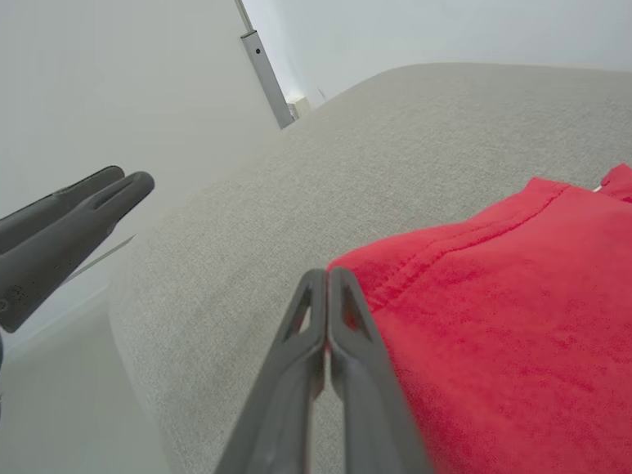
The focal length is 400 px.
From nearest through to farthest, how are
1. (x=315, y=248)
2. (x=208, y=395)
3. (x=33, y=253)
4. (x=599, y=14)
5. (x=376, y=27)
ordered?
(x=33, y=253) → (x=208, y=395) → (x=315, y=248) → (x=599, y=14) → (x=376, y=27)

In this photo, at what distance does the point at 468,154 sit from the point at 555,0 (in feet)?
1.234

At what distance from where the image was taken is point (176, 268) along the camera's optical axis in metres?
0.353

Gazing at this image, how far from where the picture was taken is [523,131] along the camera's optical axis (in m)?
0.294

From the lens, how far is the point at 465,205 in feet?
0.825

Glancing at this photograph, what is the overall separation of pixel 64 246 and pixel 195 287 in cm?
15.4

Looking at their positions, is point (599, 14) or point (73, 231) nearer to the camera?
point (73, 231)

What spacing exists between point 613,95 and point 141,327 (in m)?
0.405

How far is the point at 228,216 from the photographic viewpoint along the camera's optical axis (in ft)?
1.249

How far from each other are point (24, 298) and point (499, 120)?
32.8cm

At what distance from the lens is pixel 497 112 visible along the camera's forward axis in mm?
335

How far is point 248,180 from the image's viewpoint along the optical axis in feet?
1.407

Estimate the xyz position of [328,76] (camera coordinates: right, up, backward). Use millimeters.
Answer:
(31, 375, -974)

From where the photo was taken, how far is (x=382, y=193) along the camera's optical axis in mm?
298

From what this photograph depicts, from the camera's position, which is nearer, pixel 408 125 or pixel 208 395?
pixel 208 395

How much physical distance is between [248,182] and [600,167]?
1.005ft

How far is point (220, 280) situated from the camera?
308 millimetres

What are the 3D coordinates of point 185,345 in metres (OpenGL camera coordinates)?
(-0.089, -0.074, -0.275)

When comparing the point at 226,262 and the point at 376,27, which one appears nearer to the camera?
the point at 226,262

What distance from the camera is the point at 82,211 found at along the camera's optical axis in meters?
0.176

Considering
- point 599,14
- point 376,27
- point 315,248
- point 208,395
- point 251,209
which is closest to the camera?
point 208,395

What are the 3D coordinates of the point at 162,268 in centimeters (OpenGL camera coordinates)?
(-13.6, -2.8, -36.5)

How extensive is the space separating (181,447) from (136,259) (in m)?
0.239
